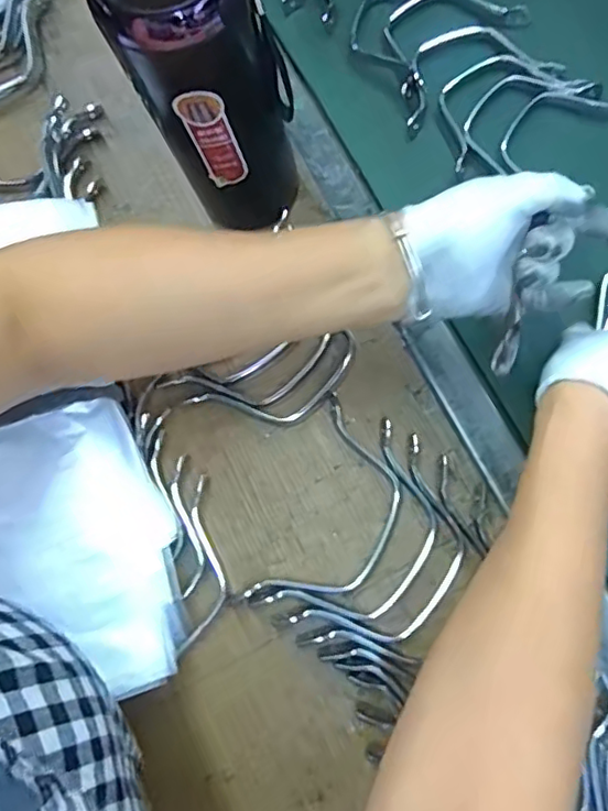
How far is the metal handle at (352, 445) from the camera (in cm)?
41.0
